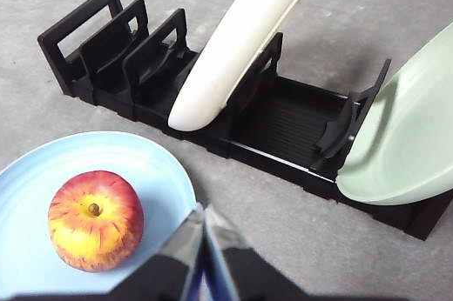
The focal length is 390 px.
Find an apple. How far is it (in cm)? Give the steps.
Location: (97, 221)
Edges: (91, 172), (100, 270)
Size in the image = sqrt((100 - 91)^2 + (270 - 172)^2) = 98 px
Actual size: about 7.2 cm
Distance = focal length * actual size / size in the image = 390 * 7.2 / 98 = 28.7 cm
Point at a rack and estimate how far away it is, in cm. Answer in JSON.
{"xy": [284, 123], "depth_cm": 40.0}
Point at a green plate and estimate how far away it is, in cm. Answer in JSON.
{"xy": [420, 138], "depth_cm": 30.9}
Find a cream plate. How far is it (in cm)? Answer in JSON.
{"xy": [250, 30], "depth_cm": 25.0}
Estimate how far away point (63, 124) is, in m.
0.436
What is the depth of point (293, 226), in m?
0.329
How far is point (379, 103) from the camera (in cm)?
37.6
